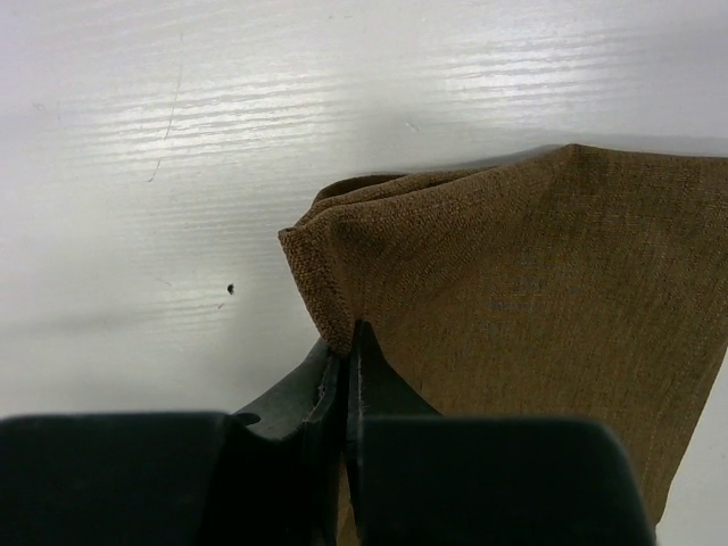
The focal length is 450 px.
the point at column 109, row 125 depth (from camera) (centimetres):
20.6
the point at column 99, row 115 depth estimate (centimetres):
20.5
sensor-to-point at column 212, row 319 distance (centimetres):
23.7
